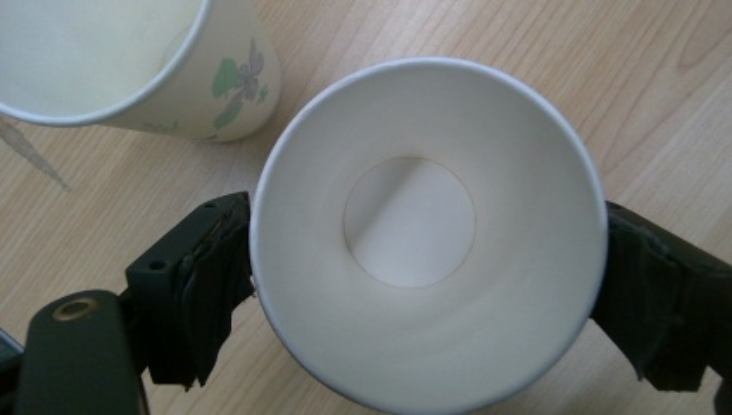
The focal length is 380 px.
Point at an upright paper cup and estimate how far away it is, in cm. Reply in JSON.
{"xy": [427, 234], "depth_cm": 14.7}
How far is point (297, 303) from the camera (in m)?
0.084
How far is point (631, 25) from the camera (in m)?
0.148
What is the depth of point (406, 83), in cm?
8.3
